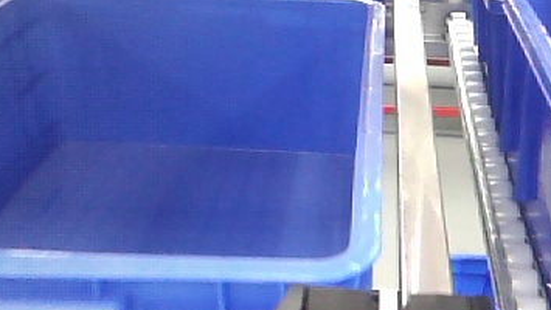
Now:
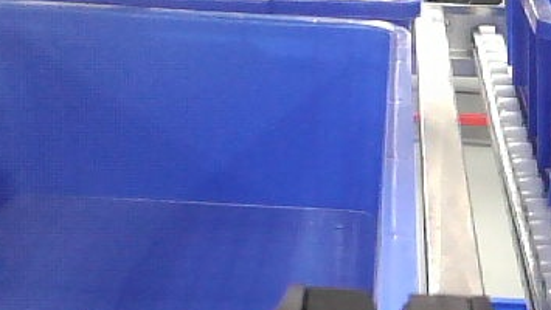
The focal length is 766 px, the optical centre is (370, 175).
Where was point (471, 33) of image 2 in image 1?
[444, 18]
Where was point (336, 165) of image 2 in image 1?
[325, 116]
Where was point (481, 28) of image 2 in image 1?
[453, 14]
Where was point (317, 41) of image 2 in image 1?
[310, 13]
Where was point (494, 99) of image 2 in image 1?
[461, 72]
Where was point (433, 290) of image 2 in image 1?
[403, 207]
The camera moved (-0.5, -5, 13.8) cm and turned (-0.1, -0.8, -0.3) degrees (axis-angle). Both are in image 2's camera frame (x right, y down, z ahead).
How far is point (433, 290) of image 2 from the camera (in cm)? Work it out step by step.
In image 1: (403, 207)
Lens distortion: small
Corrected for the turn = (403, 207) rotated by (0.1, 0.8, 0.3) degrees = (414, 206)
Parallax in y = 206 - 290 = -84 px
Pixels from centre = 206 - 175 = 31 px
Depth = (focal length × move down - pixels from centre × move ahead) / parallax = (766 × (-5) - 31 × 13.8) / (-84) = (-3830 - 427.8) / (-84) = -4257.8 / (-84) = 50.7 cm
